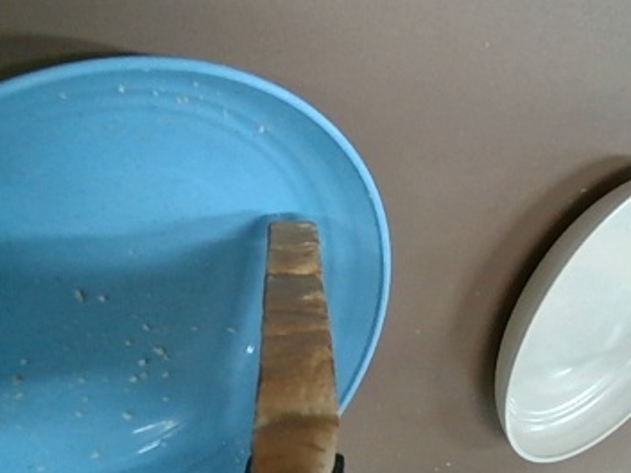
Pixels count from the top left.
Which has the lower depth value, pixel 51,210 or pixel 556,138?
pixel 51,210
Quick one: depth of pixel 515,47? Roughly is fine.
0.29 metres
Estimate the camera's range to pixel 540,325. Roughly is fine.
0.39 metres
